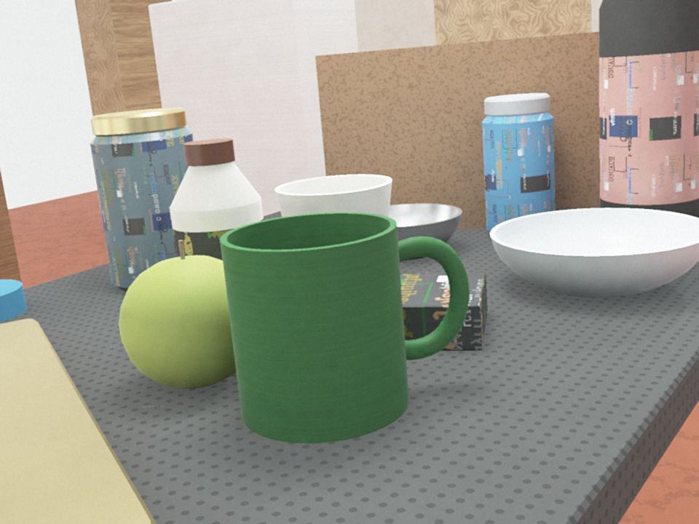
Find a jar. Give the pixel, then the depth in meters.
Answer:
[518, 157], 0.689 meters

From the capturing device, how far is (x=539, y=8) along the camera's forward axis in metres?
2.176

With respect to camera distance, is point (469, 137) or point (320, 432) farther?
point (469, 137)

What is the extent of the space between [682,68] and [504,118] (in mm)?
148

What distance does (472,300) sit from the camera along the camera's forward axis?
1.516ft

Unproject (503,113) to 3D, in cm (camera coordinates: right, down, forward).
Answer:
(13.0, -12.5, 68.7)

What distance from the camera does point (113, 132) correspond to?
609mm

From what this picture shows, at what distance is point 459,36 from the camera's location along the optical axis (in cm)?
233.0

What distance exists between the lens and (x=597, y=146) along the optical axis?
744 millimetres

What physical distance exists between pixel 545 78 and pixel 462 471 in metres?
0.489

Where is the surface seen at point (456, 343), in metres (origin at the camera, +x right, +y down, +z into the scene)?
(0.060, 0.046, 0.463)

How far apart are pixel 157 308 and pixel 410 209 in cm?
36.3

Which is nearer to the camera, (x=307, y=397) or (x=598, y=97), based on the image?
(x=307, y=397)

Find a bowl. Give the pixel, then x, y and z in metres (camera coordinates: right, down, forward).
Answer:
(599,240), at (0.189, -0.016, 0.616)

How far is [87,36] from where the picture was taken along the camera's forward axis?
3.840 m

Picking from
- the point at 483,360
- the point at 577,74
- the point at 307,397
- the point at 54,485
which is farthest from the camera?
the point at 577,74

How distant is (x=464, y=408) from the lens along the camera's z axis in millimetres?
390

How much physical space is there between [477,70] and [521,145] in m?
0.094

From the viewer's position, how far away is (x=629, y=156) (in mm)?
616
